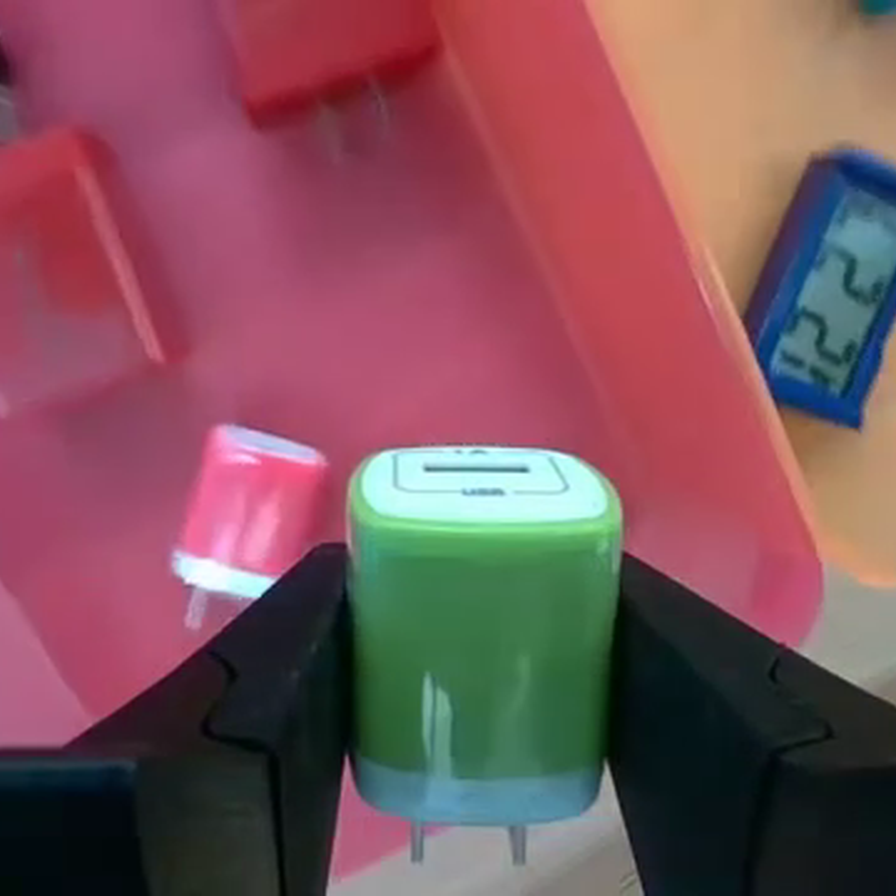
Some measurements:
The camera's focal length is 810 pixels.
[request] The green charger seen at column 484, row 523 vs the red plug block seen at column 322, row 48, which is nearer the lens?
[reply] the green charger
